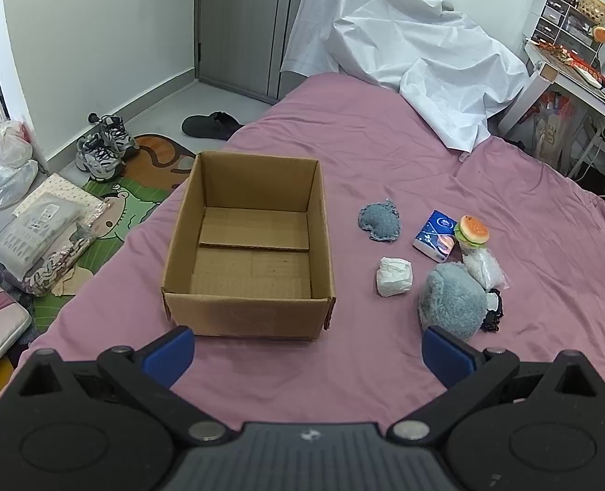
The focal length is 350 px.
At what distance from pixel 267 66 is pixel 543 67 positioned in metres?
1.190

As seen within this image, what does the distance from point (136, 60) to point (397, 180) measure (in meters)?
1.319

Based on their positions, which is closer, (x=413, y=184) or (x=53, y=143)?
(x=413, y=184)

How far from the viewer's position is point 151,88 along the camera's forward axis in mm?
1413

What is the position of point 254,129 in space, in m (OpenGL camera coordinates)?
(-0.088, 0.210, -0.606)

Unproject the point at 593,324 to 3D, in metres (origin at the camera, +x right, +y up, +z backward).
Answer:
(0.466, -0.128, -0.404)

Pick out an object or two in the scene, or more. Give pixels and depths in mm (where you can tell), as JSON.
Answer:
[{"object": "white sheet", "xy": [398, 41], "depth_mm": 812}, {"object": "burger plush", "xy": [471, 229], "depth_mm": 439}, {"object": "blue tissue pack", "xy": [434, 234], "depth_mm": 463}, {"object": "white wad", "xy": [394, 276], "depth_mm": 413}, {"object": "fluffy grey-blue plush", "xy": [453, 301], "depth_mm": 341}, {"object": "clear bag", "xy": [482, 267]}]

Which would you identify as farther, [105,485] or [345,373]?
[345,373]

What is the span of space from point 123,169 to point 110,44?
21.30 inches

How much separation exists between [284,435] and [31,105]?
1.380 meters

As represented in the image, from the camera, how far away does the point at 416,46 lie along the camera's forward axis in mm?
813

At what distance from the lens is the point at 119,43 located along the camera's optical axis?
1108mm

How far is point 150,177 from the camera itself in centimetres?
115.1

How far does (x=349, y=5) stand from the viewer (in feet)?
2.380

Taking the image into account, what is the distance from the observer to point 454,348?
0.346ft

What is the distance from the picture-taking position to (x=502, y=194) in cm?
58.3

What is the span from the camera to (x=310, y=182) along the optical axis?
0.448 m

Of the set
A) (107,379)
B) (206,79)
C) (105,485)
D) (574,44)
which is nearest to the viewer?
(105,485)
